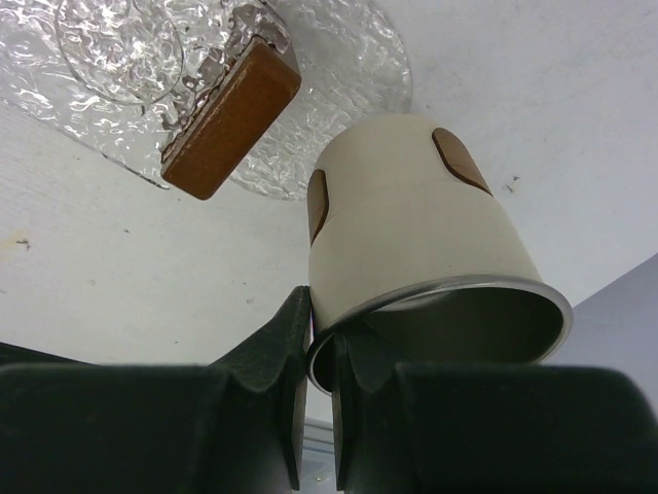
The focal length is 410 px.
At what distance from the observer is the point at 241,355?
8.2 cm

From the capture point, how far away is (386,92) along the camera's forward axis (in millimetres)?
216

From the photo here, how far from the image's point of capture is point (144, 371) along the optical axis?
0.109 ft

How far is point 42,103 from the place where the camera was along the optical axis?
12.8 cm

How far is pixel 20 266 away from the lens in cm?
25.5

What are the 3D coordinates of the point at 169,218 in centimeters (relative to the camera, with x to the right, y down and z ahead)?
(-9.7, -1.7, 24.9)

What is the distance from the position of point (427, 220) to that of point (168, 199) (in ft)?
0.594

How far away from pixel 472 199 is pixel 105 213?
214 millimetres

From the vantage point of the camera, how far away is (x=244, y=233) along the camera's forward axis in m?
0.265

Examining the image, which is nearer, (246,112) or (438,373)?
(438,373)

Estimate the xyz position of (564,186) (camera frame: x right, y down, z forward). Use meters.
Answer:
(0.167, -0.041, 0.281)

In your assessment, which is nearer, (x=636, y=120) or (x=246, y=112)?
(x=246, y=112)

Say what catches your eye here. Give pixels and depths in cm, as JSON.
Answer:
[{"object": "cup", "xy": [411, 225], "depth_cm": 10.7}]

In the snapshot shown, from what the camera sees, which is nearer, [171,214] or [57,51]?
[57,51]

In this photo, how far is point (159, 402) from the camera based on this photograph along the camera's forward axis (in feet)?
0.103

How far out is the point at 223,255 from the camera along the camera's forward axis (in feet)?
0.903

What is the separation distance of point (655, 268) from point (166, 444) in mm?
457

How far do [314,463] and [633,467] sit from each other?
1.922ft
